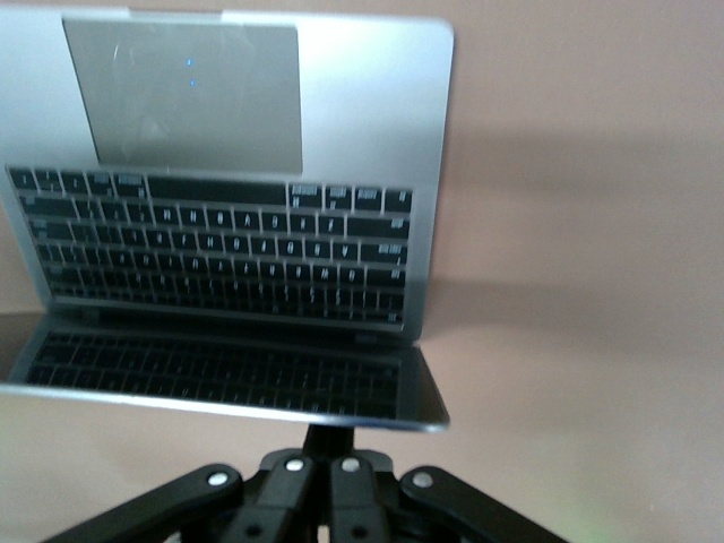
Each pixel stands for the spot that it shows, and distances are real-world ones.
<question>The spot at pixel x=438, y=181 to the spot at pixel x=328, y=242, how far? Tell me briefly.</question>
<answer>Around 3.2 in.</answer>
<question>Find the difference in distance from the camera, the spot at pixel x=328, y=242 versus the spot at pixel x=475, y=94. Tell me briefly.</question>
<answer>My estimate is 1.7 in.</answer>
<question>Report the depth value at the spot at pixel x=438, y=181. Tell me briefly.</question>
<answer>About 10.6 in.</answer>
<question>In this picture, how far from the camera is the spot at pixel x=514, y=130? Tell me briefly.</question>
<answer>10.2 in.</answer>
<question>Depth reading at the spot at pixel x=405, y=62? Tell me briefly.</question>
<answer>Roughly 9.4 in.</answer>
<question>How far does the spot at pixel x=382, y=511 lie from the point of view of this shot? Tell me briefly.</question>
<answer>The depth is 3.6 in.</answer>
